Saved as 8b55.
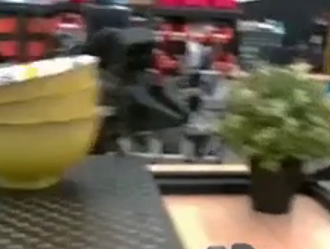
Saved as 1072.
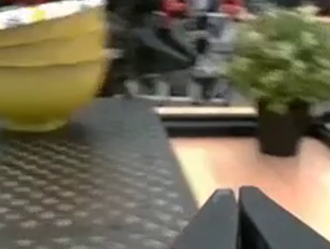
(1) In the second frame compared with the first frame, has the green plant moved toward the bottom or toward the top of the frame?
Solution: Toward the top
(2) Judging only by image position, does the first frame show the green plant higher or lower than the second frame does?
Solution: Lower
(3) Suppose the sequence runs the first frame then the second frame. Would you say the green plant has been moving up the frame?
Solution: Yes
